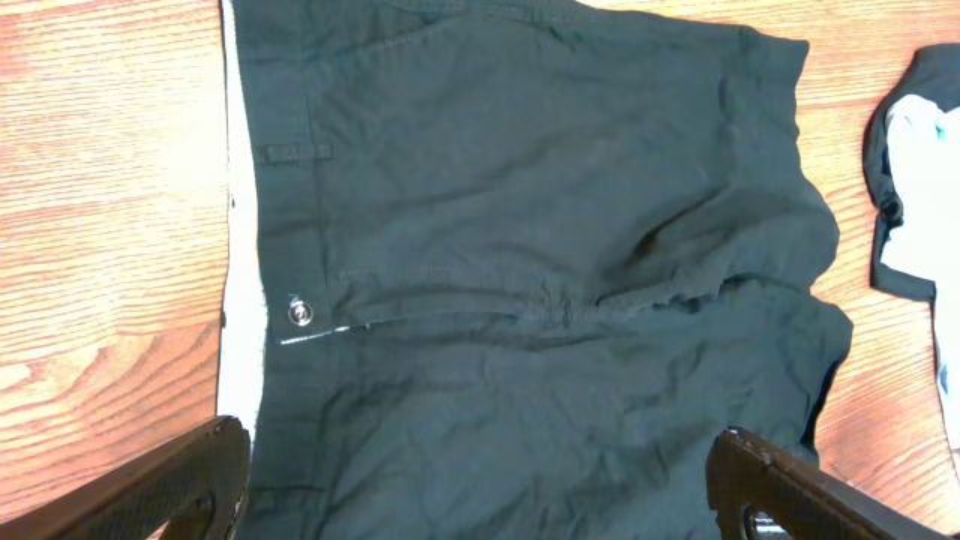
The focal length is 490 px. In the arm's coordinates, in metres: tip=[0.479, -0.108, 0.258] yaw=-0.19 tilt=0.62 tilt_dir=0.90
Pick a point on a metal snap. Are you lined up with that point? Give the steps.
Metal snap: at (302, 312)
Where the gripper would land, going straight down: (363, 347)
Offset right in the picture ≈ -0.041 m
Offset up in the picture ≈ 0.025 m
Picture right, in the arm's axes = (cos(yaw), sin(yaw)) = (cos(-0.19), sin(-0.19)) = (0.982, -0.189)
Picture up, in the arm's axes = (-sin(yaw), cos(yaw)) = (0.189, 0.982)
Move = offset right × picture right + offset up × picture up = -0.041 × (0.982, -0.189) + 0.025 × (0.189, 0.982) = (-0.036, 0.032) m
Goal = tip + move = (0.479, -0.108) + (-0.036, 0.032) = (0.443, -0.076) m
Distance to move = √((-0.036)² + 0.032²) = 0.048 m
Lined up (within 0.02 m)? 0.048 ≥ 0.02, so no
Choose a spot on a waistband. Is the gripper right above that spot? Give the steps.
Waistband: at (240, 300)
Where the gripper would land, going straight down: (363, 347)
Offset right in the picture ≈ -0.080 m
Offset up in the picture ≈ 0.031 m
Picture right, in the arm's axes = (cos(yaw), sin(yaw)) = (cos(-0.19), sin(-0.19)) = (0.982, -0.189)
Picture up, in the arm's axes = (-sin(yaw), cos(yaw)) = (0.189, 0.982)
Move = offset right × picture right + offset up × picture up = -0.080 × (0.982, -0.189) + 0.031 × (0.189, 0.982) = (-0.073, 0.046) m
Goal = tip + move = (0.479, -0.108) + (-0.073, 0.046) = (0.406, -0.062) m
Distance to move = √((-0.073)² + 0.046²) = 0.086 m
Lined up (within 0.02 m)? 0.086 ≥ 0.02, so no
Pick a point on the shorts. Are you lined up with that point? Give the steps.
Shorts: at (542, 270)
Where the gripper would land, going straight down: (363, 347)
Offset right in the picture ≈ 0.135 m
Offset up in the picture ≈ 0.059 m
Picture right, in the arm's axes = (cos(yaw), sin(yaw)) = (cos(-0.19), sin(-0.19)) = (0.982, -0.189)
Picture up, in the arm's axes = (-sin(yaw), cos(yaw)) = (0.189, 0.982)
Move = offset right × picture right + offset up × picture up = 0.135 × (0.982, -0.189) + 0.059 × (0.189, 0.982) = (0.144, 0.032) m
Goal = tip + move = (0.479, -0.108) + (0.144, 0.032) = (0.623, -0.076) m
Distance to move = √(0.144² + 0.032²) = 0.148 m
Lined up (within 0.02 m)? 0.148 ≥ 0.02, so no
